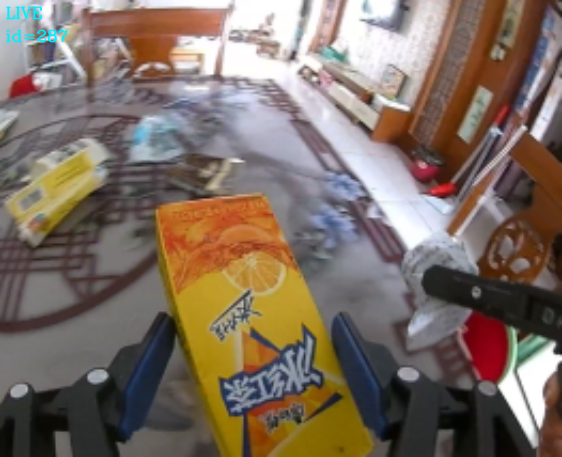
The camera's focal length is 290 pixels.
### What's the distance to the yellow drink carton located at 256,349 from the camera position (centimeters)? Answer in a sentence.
The yellow drink carton located at 256,349 appears at a camera distance of 9.9 centimeters.

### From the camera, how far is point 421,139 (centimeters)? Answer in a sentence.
The camera sees point 421,139 at a depth of 235.7 centimeters.

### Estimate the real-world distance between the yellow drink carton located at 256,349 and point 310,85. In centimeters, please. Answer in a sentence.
The distance of the yellow drink carton located at 256,349 from point 310,85 is about 384.8 centimeters.

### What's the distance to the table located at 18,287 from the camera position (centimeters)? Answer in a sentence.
From the lens, the table located at 18,287 is about 18.7 centimeters away.

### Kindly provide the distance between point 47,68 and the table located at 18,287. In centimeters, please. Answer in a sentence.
The distance of point 47,68 from the table located at 18,287 is about 106.8 centimeters.

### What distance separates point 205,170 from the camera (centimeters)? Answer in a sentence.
The estimated depth of point 205,170 from the camera is 32.3 centimeters.

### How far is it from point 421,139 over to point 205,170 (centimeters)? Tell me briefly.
Straight-line distance, point 421,139 to point 205,170: 256.3 centimeters.

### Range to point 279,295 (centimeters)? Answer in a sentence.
From where the picture was taken, point 279,295 is about 11.5 centimeters away.

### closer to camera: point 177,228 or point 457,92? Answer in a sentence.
Of point 177,228 and point 457,92, the shallower in depth is point 177,228.

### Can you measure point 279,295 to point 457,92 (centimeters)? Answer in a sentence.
The segment joining point 279,295 and point 457,92 has a length of 251.7 centimeters.

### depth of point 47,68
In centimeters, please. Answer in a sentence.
The depth of point 47,68 is 72.1 centimeters.

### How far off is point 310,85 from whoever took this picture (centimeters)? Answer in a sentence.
Relative to the camera, point 310,85 sits at a depth of 343.5 centimeters.

